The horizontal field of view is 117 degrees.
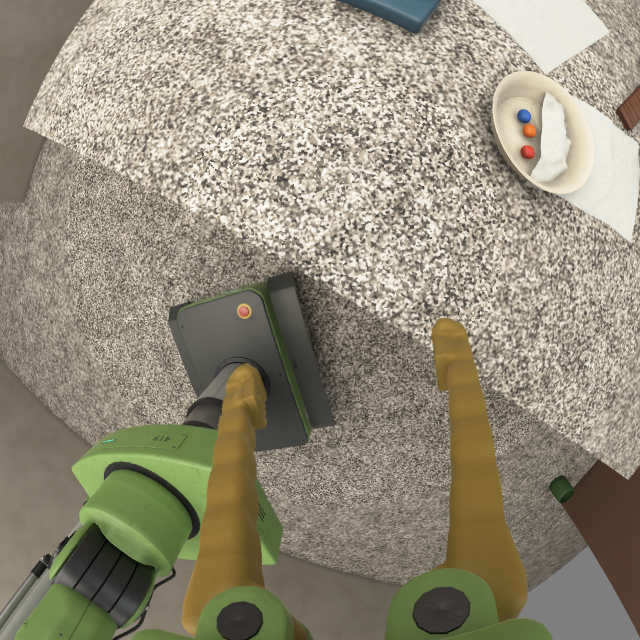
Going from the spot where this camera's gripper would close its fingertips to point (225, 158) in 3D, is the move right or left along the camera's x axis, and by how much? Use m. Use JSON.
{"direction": "left", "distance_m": 0.154}

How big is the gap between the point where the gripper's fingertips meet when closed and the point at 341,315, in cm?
101.1

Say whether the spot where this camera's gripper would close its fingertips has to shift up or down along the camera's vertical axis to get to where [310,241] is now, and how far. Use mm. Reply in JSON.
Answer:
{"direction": "up", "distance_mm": 134}

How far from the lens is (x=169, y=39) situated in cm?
34.7

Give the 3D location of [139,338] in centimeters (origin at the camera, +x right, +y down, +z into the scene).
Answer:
(-82.3, 8.4, 126.5)

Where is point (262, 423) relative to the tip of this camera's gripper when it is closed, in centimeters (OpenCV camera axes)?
(-4.2, 2.6, -3.1)

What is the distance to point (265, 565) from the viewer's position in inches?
57.20

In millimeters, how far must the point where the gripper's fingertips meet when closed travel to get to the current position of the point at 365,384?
1116

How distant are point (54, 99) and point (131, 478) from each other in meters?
0.77

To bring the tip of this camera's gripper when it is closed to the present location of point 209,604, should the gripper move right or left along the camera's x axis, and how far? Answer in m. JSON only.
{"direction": "left", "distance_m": 0.036}

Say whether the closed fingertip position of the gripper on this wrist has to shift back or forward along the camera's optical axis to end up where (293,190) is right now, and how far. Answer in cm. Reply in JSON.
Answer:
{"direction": "forward", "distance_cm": 24.4}

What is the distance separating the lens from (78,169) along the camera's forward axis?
3.505 ft

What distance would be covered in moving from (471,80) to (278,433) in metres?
1.12

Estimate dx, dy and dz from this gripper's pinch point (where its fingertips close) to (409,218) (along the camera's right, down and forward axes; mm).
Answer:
(112, -167, 244)

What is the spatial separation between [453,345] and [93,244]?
1.56 metres

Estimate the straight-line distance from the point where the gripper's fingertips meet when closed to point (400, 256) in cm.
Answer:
30.1

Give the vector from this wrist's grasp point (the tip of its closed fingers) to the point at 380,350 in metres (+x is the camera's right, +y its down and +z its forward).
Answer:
(0.222, 0.096, 1.035)

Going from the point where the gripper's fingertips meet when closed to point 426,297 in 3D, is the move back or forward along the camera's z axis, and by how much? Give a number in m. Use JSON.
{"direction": "forward", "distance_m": 0.272}

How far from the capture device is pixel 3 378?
4.357 ft

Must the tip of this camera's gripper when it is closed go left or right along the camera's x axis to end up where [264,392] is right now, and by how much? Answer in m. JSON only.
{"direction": "left", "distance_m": 0.046}
